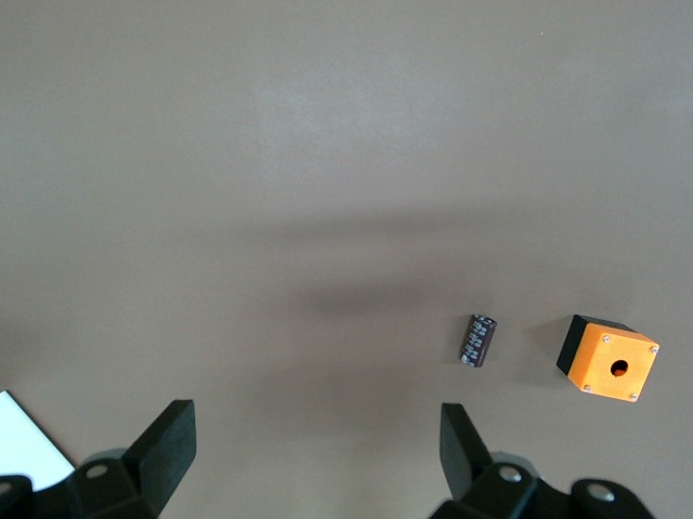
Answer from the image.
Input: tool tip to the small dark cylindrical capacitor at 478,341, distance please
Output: 399mm.
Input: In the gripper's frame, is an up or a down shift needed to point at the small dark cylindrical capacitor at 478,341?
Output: Down.
